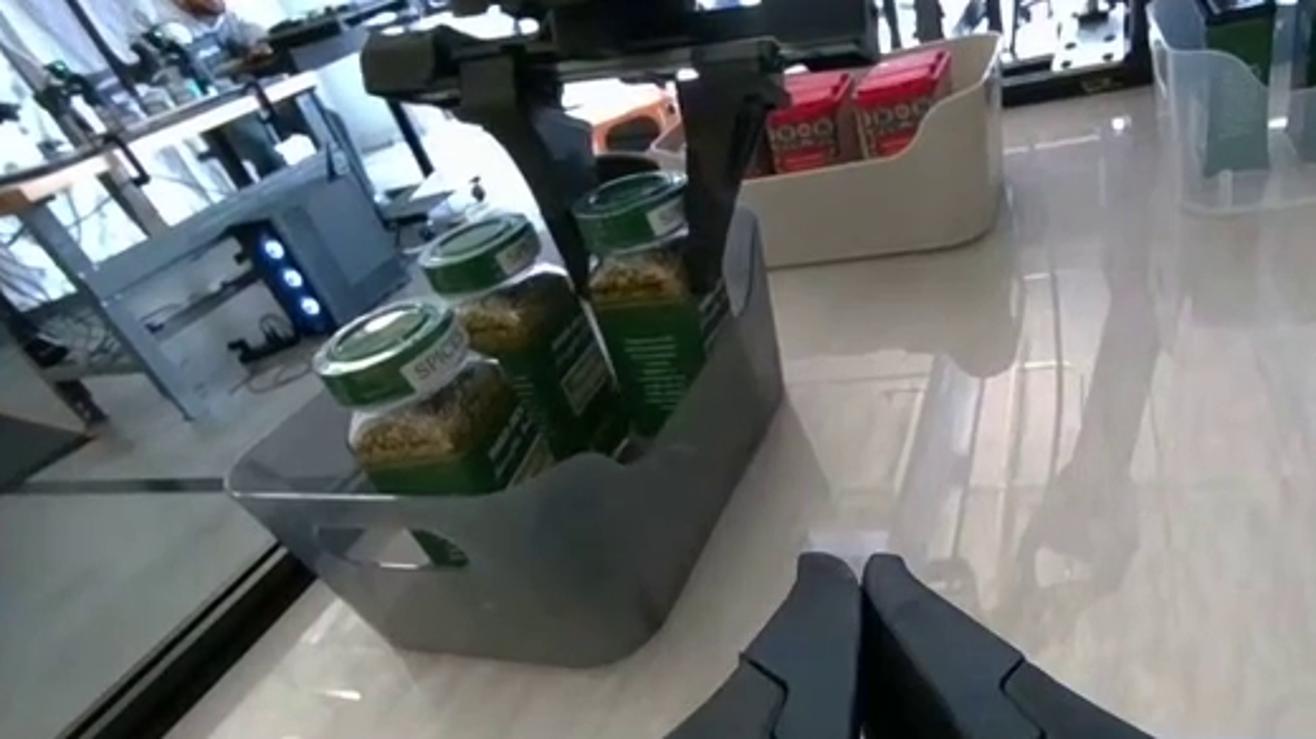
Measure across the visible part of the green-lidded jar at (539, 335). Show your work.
True span ~ 3.8 cm
Opposite edges: (502, 360), (580, 309)
Apparent span = sqrt((580 - 502)**2 + (360 - 309)**2) = 93 px
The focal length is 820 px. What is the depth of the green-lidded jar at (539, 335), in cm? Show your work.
Depth = focal length * true span / apparent span = 820 * 3.8 / 93 = 33.5 cm
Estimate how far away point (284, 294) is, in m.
3.06
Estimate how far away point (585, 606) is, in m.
0.28
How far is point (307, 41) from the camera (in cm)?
296.1
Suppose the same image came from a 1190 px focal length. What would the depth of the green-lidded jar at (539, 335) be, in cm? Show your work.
Depth = focal length * true span / apparent span = 1190 * 3.8 / 93 = 48.6 cm
